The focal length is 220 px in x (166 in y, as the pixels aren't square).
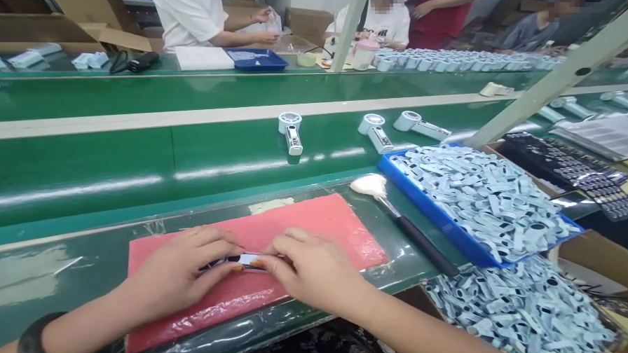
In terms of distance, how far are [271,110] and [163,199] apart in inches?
17.35

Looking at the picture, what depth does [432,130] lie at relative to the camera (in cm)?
66.5

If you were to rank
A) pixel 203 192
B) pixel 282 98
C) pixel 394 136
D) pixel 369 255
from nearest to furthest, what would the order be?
pixel 369 255, pixel 203 192, pixel 394 136, pixel 282 98

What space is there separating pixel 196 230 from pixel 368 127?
52.6 centimetres

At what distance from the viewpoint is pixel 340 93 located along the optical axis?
1.206 m

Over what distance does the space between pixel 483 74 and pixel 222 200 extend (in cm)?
173.7

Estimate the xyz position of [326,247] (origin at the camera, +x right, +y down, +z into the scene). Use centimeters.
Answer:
(1.3, 10.7, 25.6)

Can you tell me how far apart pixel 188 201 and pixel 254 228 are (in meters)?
0.144

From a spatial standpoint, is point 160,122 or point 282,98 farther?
point 282,98

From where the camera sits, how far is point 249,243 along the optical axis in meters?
0.322

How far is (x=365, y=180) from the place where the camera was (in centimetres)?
45.1

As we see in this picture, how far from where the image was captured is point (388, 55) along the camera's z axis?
113.1cm

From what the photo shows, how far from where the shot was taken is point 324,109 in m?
0.661

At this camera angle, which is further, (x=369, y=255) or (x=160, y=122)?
(x=160, y=122)

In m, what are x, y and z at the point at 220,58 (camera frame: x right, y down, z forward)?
(-0.363, -0.605, 0.837)

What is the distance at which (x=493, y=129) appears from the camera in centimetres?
54.0

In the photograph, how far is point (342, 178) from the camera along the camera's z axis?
0.486 metres

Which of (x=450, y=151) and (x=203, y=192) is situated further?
(x=450, y=151)

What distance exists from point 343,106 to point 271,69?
0.442 metres

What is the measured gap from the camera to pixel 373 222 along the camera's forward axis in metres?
0.420

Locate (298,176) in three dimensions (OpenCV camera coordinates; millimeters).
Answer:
(-34, 1, 476)

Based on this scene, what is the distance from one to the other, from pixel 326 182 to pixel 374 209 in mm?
119

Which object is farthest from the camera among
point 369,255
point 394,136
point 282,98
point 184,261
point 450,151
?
point 282,98
